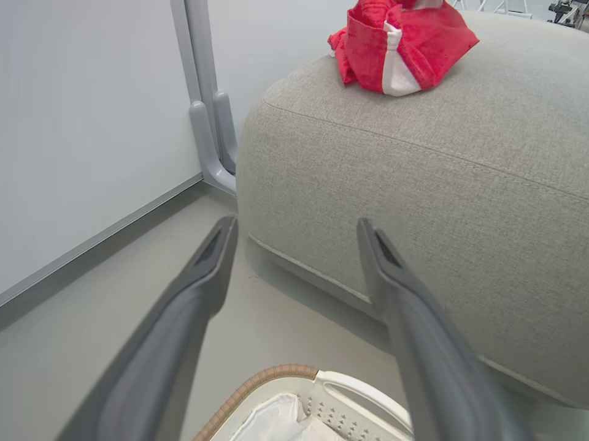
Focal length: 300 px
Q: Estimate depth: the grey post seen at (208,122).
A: 65.2 centimetres.
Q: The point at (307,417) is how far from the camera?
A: 35.4 centimetres.
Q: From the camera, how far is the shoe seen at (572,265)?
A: I don't see any shoe in this image.
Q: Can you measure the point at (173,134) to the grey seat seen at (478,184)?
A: 55.7 centimetres.
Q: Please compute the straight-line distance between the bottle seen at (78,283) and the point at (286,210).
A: I don't see the bottle anywhere in the frame.
